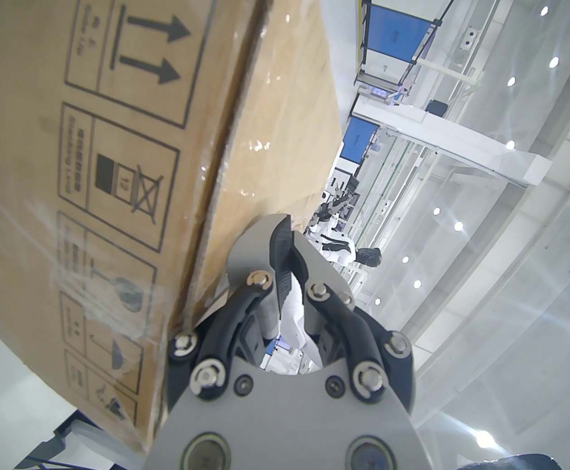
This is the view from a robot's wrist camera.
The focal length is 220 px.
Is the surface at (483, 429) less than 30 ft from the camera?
Yes
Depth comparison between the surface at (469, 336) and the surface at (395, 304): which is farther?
The surface at (395, 304)
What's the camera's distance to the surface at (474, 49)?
Around 12.6 ft
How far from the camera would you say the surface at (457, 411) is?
Around 13.3 ft
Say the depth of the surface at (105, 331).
Around 0.3 ft
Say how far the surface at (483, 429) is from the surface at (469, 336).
Around 5.6 ft
